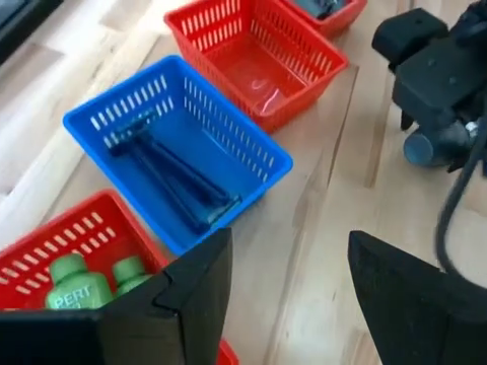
1. If the end effector travels 10 cm straight along where it's pointed, does it stop short of the bright-green bottle seen at (81, 292)?
(A) No
(B) Yes
A
2. If the end effector travels 10 cm straight along where it's pointed, does it stop short of the blue basket seen at (203, 128)?
(A) Yes
(B) No
A
3. The bright-green bottle seen at (81, 292) — how much sideways and how much up or down to line up?
(A) right by 13.3 cm, down by 8.9 cm
(B) left by 13.3 cm, up by 8.9 cm
(C) left by 13.3 cm, down by 8.9 cm
(D) right by 13.3 cm, up by 8.9 cm
C
4. How far apart sideways are the gripper tips and the blue basket seen at (203, 128), and in what direction?
(A) left by 7.0 cm
(B) right by 7.0 cm
A
